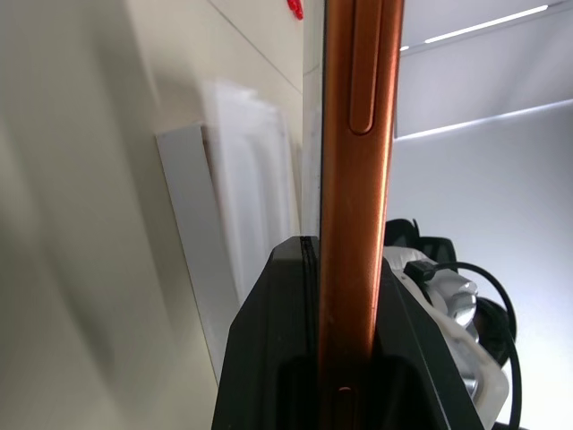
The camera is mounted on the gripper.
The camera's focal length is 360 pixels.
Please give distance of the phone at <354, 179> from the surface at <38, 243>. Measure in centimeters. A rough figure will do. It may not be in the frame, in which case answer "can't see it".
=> 10 centimetres
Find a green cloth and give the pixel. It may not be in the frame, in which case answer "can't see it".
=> can't see it
